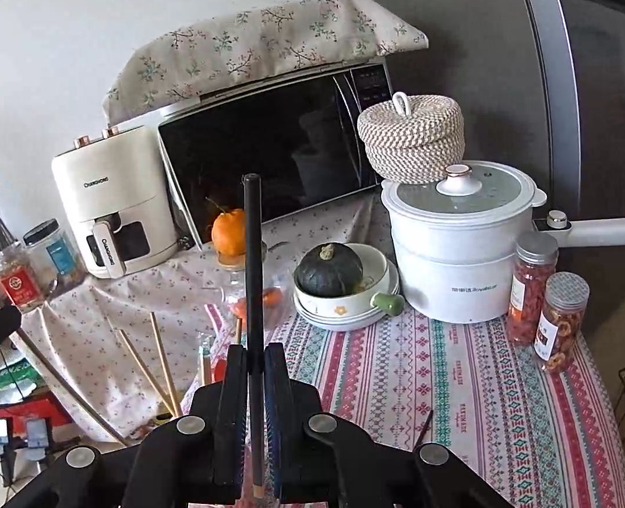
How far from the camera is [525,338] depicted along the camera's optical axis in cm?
41.9

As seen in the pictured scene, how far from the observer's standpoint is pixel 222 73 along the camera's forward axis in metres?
0.522

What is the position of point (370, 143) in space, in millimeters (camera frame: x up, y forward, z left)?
(158, 497, -86)

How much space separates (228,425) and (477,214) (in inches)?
15.94

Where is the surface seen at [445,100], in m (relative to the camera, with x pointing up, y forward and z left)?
(0.232, 0.489, -0.211)

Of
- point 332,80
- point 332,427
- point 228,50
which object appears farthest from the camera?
point 332,80

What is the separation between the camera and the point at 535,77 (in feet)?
1.569

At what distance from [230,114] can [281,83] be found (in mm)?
107

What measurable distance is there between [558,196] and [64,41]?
1.163 m

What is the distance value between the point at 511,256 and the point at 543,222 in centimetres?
12.9

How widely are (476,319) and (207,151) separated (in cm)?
50.8

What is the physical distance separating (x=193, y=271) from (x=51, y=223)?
0.349 meters

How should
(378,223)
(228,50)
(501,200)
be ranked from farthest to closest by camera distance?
(378,223), (228,50), (501,200)

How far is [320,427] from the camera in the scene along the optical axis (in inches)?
2.94

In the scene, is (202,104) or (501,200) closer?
(501,200)

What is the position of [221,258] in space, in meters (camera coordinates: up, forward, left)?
(-0.008, 0.569, 0.148)

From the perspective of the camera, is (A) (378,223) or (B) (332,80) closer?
(B) (332,80)

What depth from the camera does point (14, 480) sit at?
60.7 cm

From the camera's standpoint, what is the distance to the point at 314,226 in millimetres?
751

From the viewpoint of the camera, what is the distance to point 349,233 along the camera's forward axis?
765mm

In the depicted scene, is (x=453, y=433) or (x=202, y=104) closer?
(x=453, y=433)

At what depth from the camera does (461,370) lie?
42.5cm

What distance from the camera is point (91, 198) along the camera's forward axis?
0.594 metres
